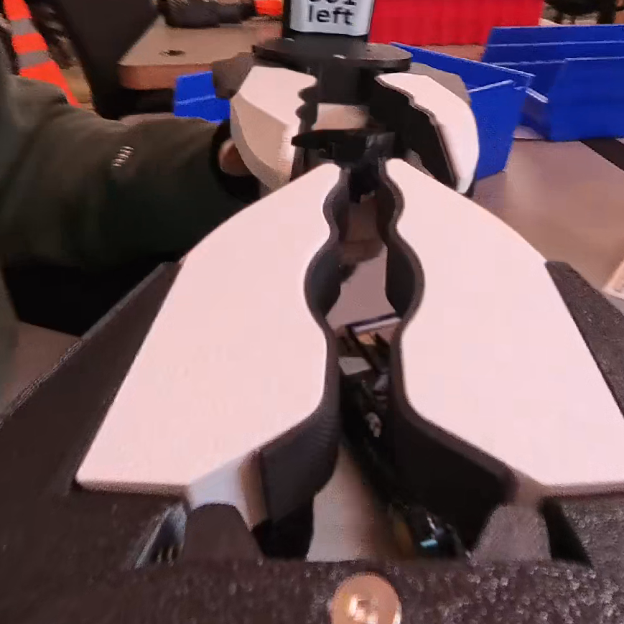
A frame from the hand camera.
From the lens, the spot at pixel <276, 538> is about 0.27 m away.
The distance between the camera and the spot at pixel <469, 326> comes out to 0.08 m.
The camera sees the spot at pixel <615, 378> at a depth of 0.07 m.
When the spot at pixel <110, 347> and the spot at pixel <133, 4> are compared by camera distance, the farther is the spot at pixel <133, 4>.
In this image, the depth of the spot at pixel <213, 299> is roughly 0.09 m.
